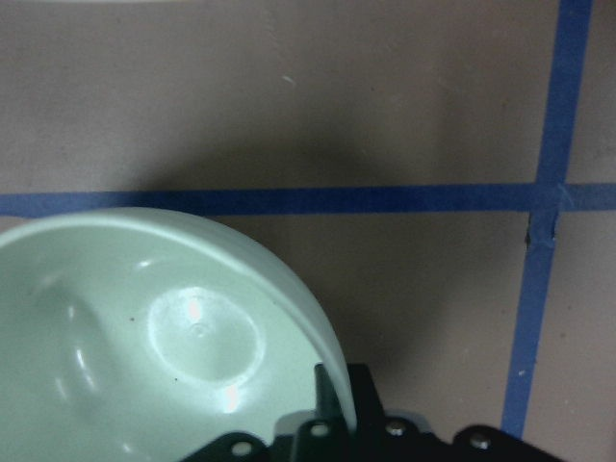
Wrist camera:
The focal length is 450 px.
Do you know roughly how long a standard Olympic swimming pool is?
A standard Olympic swimming pool is 50 metres long.

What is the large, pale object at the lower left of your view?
It is a pale green bowl.

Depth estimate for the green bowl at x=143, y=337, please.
It's roughly 18 cm from the lens.

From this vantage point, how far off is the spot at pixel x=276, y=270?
Around 14 cm.

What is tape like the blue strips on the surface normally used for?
It is normally used for sticking things down, masking areas or marking out lines.

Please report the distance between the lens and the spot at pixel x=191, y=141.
It's about 16 cm away.

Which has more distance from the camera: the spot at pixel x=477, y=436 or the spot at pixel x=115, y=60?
Looks like the spot at pixel x=115, y=60.

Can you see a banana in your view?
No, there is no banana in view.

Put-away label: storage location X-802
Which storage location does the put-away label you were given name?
X-802

